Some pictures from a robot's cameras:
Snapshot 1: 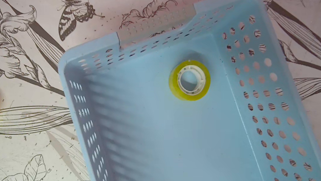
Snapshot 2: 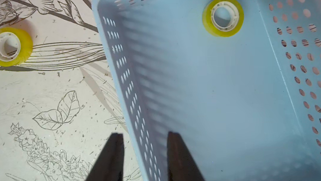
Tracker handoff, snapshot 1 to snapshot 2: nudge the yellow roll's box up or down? Up.
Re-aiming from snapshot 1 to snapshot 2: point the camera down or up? Down.
